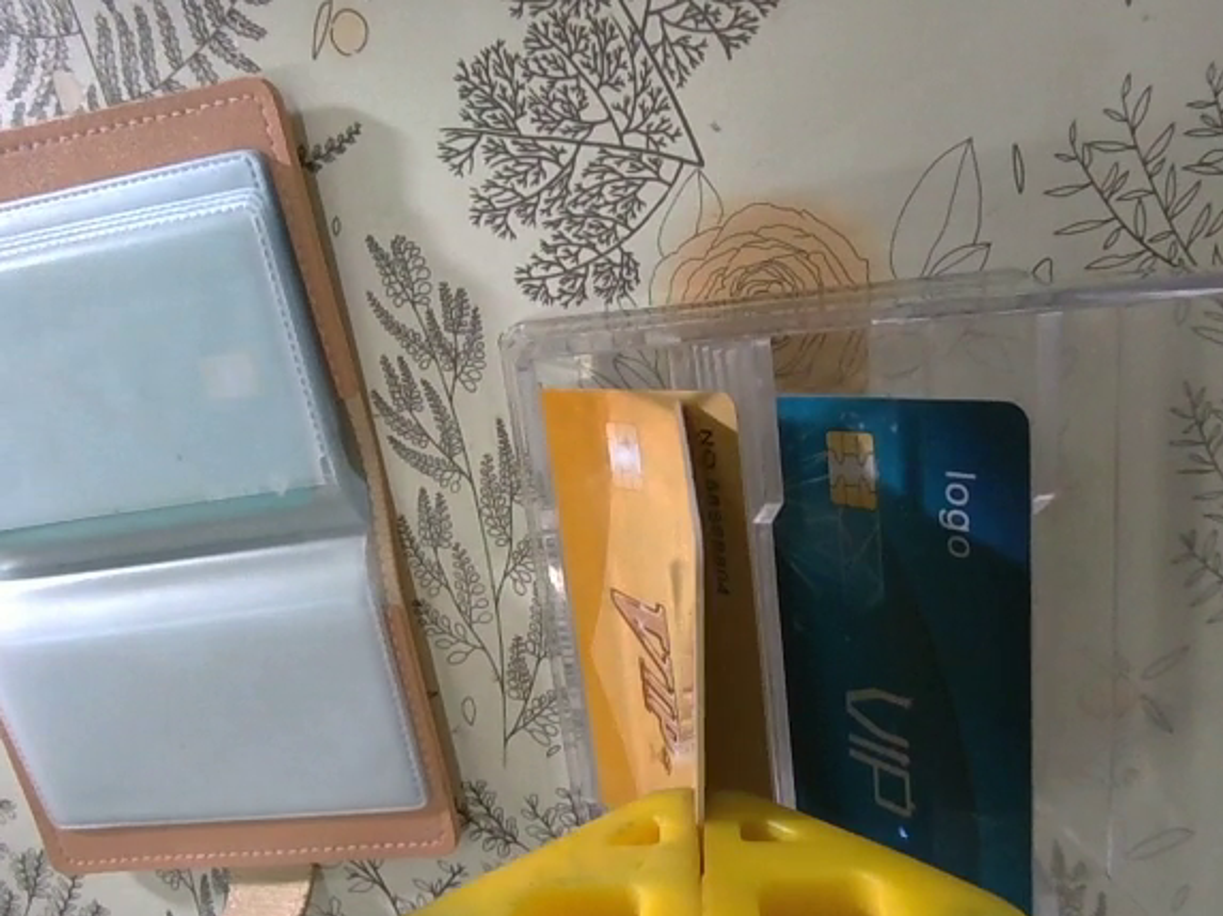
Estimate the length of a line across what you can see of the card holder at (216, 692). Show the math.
Real span ≈ 15.8 cm
Edge pixels: (87, 117), (252, 863)
Span in the image = √((252 − 87)² + (863 − 117)²) = 764 px
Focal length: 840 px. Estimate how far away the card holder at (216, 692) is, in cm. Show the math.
Distance from the camera = focal length × real span ÷ span in the image = 840 × 15.8 ÷ 764 = 17.4 cm
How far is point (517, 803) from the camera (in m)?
0.186
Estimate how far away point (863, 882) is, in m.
0.070
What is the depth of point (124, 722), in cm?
18.0
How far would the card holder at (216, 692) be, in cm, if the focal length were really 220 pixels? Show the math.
Distance from the camera = focal length × real span ÷ span in the image = 220 × 15.8 ÷ 764 = 4.5 cm
